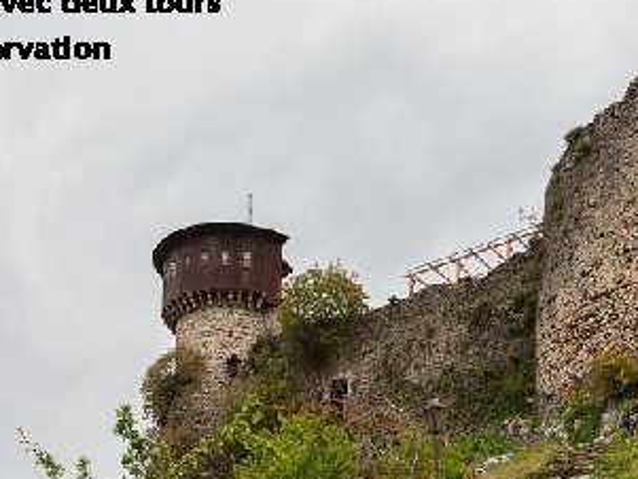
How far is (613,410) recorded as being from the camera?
16.6 metres

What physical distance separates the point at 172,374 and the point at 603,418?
17.8 meters

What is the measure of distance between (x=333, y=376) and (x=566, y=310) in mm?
9667

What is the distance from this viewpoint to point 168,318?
33624 millimetres

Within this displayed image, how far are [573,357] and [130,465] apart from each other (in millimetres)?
14330

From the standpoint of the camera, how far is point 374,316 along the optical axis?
2796 centimetres

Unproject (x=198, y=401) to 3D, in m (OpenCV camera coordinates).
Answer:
(-3.95, 5.31, 30.94)

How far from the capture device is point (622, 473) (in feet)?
34.5

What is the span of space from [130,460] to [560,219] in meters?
15.9

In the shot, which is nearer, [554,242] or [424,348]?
[554,242]

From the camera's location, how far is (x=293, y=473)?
44.8ft

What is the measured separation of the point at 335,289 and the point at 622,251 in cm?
1094

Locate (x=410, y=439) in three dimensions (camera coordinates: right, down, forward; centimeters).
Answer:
(187, 411, 1933)

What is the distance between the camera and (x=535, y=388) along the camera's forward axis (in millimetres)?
21883

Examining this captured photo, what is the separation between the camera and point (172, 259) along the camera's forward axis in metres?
34.0

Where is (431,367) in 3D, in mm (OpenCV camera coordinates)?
(3031, 3475, 25653)

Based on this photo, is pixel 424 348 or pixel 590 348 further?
pixel 424 348

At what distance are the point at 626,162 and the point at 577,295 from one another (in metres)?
2.80

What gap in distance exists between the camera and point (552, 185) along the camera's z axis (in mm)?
21702

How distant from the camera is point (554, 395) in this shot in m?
19.7
